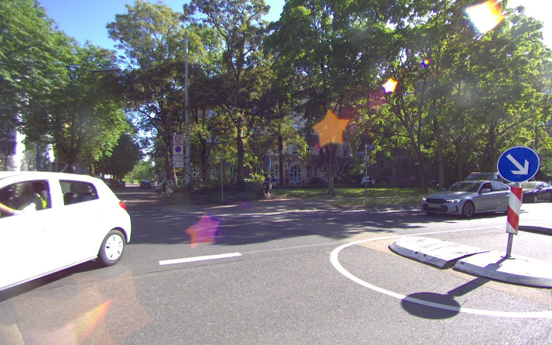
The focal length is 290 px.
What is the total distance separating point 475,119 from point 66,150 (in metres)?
36.7

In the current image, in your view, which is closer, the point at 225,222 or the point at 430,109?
the point at 225,222

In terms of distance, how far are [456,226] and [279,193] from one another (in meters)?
14.6

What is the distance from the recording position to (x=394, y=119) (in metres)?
32.3

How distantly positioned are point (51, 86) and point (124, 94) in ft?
21.3

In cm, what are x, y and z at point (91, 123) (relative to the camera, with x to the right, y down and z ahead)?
(-1895, -487, 3043)

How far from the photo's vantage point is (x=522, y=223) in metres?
8.40

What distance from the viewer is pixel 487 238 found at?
6.77 metres

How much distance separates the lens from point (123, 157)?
6507 centimetres

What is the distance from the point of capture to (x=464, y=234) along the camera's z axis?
7211 millimetres

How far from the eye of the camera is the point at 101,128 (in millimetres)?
34226

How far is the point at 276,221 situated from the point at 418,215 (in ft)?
18.5

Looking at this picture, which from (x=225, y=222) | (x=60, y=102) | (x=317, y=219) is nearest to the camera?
(x=225, y=222)

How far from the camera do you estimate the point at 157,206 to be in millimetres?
14539

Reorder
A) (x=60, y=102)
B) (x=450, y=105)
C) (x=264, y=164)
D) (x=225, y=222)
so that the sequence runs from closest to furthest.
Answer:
1. (x=225, y=222)
2. (x=60, y=102)
3. (x=450, y=105)
4. (x=264, y=164)

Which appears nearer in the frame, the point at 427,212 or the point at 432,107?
the point at 427,212

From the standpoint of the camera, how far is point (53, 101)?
16905 mm

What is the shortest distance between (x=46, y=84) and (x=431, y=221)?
17245 millimetres

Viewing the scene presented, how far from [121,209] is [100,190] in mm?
621

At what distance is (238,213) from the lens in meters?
11.9

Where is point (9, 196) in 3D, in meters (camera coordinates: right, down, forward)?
(-3.85, 0.34, 4.30)

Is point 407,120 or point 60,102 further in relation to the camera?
point 407,120

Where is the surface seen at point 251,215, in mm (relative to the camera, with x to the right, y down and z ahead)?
(-934, 1565, 11016)
